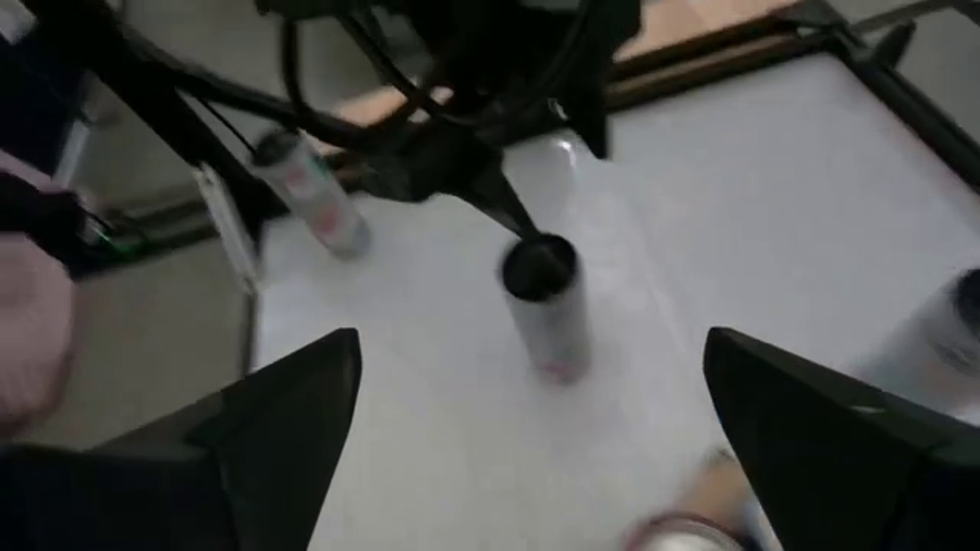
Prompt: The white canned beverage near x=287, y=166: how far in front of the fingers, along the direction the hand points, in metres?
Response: 0.368 m

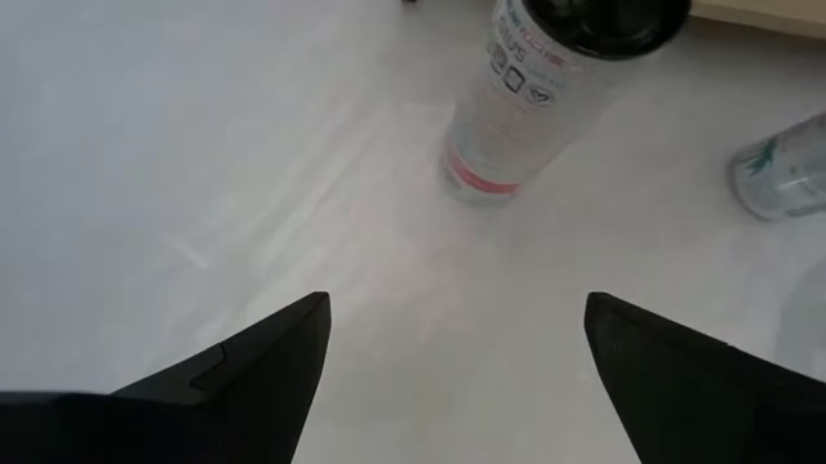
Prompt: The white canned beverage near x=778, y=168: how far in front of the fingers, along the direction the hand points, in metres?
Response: 0.152 m

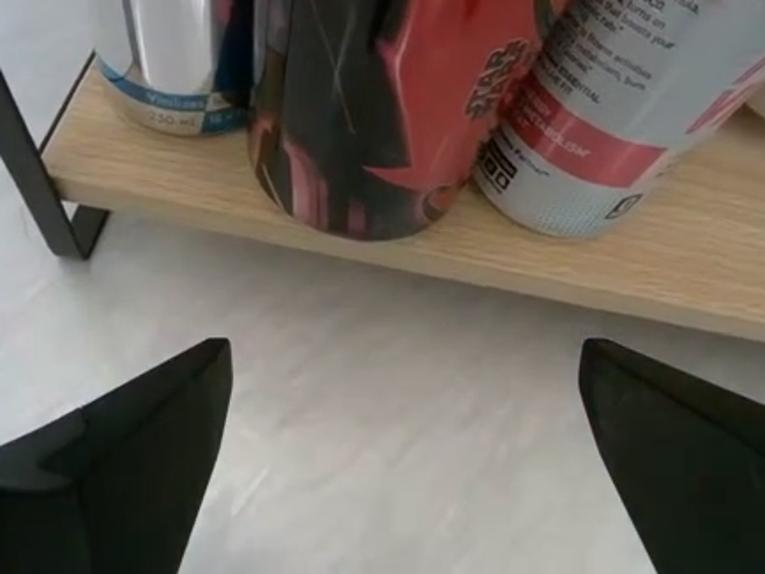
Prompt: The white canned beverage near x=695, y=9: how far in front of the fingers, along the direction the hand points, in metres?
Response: 0.022 m

